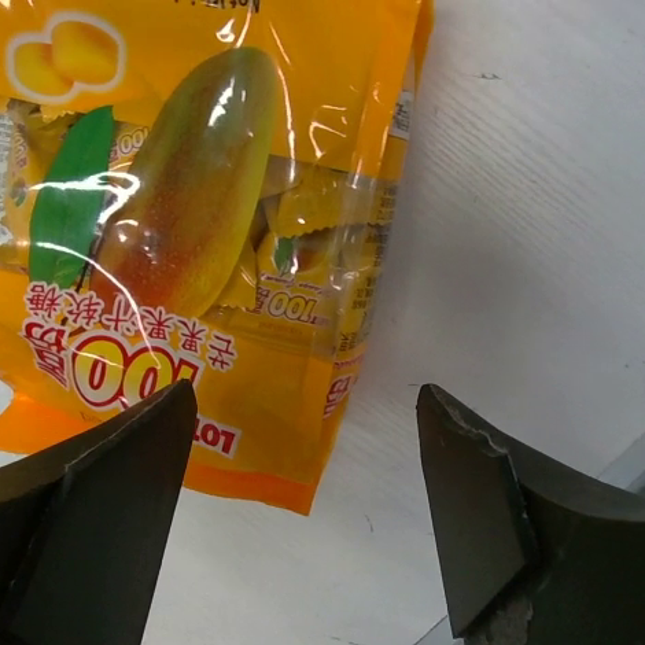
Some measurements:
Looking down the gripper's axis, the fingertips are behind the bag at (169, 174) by 0.045 meters.
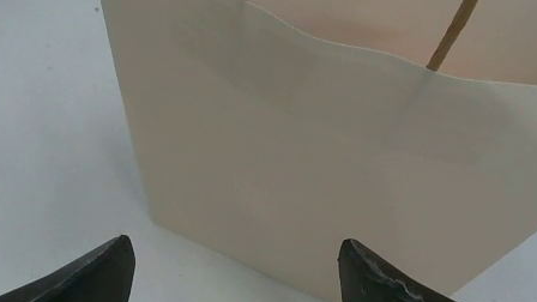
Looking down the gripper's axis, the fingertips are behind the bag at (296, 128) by 0.094 meters.
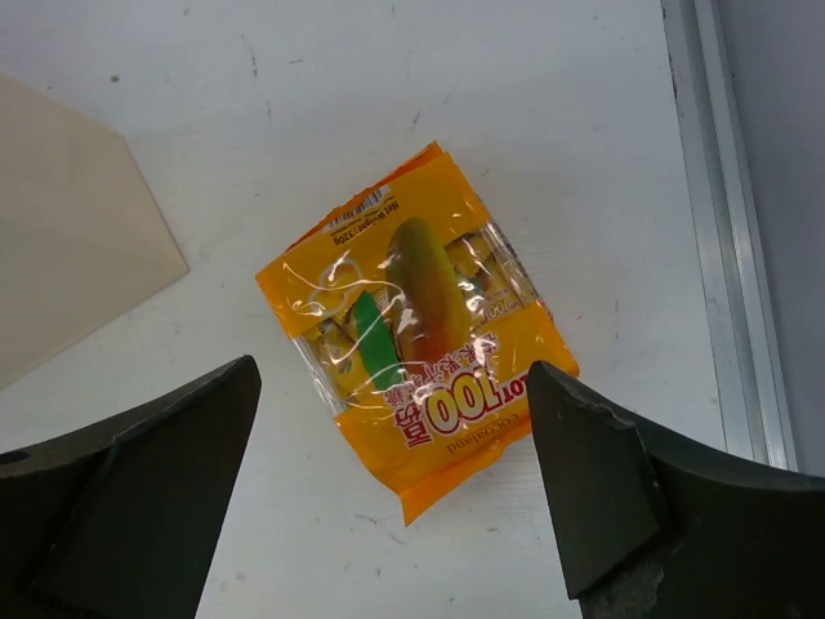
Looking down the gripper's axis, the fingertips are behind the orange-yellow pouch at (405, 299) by 0.101 meters.
